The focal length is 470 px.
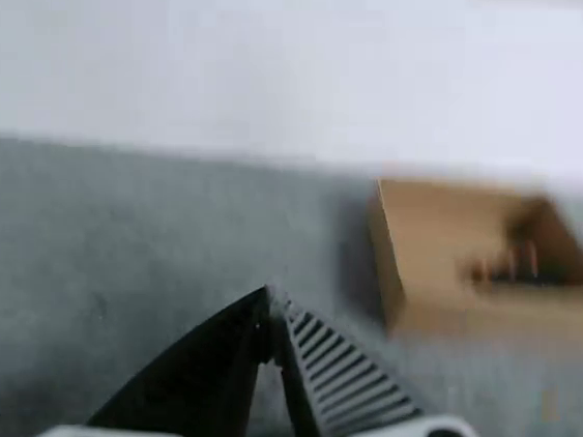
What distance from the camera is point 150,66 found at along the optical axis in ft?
1.457

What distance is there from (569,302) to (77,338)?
1.052 feet

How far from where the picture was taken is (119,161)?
18.68 inches

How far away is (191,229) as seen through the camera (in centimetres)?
40.2

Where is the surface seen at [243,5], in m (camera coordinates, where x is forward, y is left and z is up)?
(0.411, 0.041, 0.185)

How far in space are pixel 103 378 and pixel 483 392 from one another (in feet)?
0.780

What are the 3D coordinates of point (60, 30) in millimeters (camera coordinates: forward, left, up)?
(429, 208, 169)

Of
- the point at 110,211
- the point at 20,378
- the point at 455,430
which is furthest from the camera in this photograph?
the point at 110,211

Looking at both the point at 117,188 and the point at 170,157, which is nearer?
the point at 117,188

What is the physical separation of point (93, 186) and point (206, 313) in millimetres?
189

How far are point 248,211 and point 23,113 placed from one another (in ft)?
0.827

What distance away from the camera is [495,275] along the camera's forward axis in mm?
375

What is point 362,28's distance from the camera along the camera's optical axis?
418 millimetres

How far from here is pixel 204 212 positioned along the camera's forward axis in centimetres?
42.2

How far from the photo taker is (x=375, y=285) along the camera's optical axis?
1.212 ft

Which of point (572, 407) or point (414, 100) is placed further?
point (414, 100)

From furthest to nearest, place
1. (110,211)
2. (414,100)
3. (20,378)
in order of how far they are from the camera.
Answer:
(414,100) → (110,211) → (20,378)

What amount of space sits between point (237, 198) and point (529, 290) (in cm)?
26.2

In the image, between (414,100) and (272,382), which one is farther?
(414,100)

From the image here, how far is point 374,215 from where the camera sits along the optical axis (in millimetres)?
412

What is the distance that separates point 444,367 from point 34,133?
447 millimetres

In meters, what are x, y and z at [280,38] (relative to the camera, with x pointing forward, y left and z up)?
(0.426, 0.010, 0.162)

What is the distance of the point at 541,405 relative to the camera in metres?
0.294
